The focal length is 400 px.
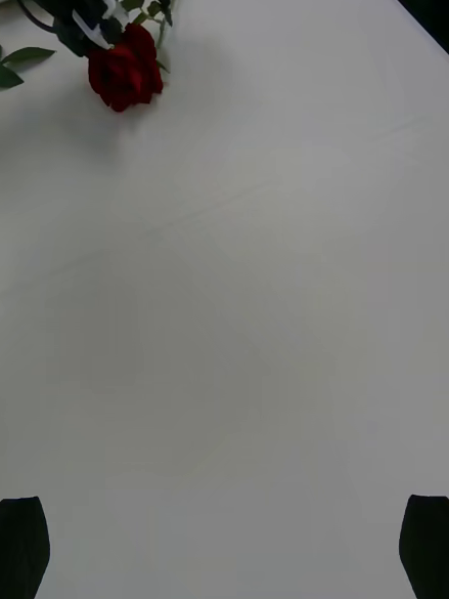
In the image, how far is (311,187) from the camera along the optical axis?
0.433 m

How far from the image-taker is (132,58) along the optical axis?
464 mm

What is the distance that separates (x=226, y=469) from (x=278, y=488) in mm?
46

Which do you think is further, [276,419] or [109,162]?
[109,162]

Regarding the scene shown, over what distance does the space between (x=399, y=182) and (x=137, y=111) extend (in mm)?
322

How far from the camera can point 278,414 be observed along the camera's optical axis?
1.149 feet

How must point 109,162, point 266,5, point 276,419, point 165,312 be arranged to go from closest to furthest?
1. point 276,419
2. point 165,312
3. point 109,162
4. point 266,5

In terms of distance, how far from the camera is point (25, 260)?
1.442 feet

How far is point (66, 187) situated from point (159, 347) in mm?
232

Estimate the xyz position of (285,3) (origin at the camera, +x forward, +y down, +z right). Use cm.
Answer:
(54.7, -39.7, 8.2)

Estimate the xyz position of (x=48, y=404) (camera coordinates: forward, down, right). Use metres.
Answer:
(0.376, 0.101, -0.168)

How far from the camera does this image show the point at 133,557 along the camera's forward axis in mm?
320

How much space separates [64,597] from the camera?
0.314m

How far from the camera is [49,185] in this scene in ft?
1.557

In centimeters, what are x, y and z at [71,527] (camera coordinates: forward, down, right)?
(33.3, 19.6, -13.1)

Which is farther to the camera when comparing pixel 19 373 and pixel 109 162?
pixel 109 162

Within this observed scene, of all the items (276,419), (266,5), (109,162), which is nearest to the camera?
(276,419)

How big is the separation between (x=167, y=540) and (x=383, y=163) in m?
0.421

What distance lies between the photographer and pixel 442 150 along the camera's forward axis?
0.433m

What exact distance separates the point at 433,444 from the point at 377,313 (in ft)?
0.391

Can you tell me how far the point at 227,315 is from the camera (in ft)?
1.277

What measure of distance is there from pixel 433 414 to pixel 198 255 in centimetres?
25.9

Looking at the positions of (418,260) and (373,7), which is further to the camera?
(373,7)
